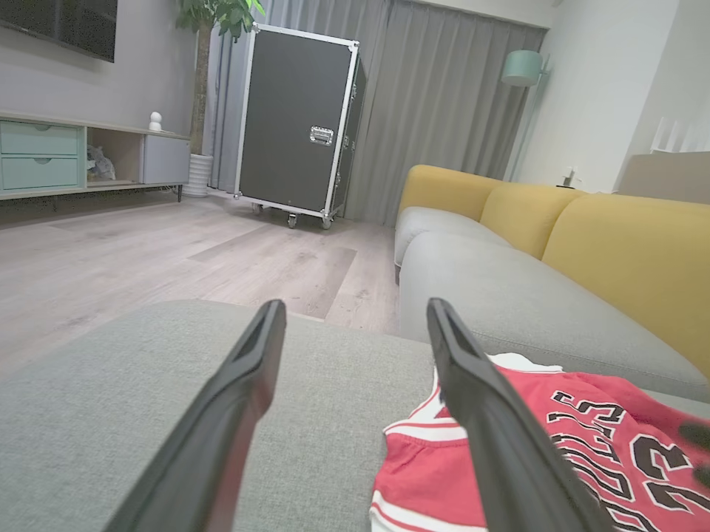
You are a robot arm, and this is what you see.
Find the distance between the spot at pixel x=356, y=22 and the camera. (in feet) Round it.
11 ft.
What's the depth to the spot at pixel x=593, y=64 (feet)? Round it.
7 ft.
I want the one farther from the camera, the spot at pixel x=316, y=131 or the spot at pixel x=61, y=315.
The spot at pixel x=316, y=131.
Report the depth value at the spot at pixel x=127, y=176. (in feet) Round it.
8 ft.
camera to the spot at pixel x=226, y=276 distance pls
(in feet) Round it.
5 ft.
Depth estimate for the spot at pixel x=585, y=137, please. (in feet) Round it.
7 ft.
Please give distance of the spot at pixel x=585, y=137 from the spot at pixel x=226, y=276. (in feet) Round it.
7 ft.
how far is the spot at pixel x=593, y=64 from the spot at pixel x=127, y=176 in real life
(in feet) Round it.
10 ft.
